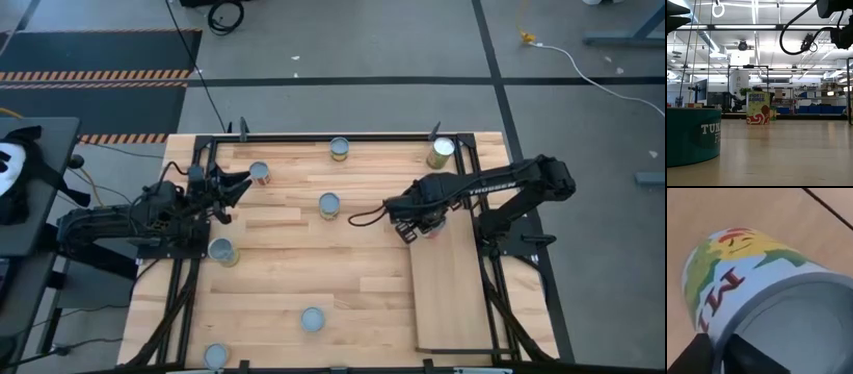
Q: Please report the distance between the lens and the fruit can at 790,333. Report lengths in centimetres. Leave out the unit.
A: 12.1
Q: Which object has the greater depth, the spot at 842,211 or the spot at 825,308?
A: spot at 842,211
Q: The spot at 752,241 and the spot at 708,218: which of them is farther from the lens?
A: spot at 708,218
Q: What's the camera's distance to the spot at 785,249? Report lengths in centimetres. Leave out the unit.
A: 12.4
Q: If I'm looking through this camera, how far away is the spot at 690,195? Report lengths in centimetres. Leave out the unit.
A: 15.7
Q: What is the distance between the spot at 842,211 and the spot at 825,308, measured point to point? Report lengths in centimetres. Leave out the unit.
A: 14.0
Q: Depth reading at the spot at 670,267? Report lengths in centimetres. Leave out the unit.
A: 16.5
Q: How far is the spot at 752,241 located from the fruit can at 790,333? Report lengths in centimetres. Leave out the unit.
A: 4.1
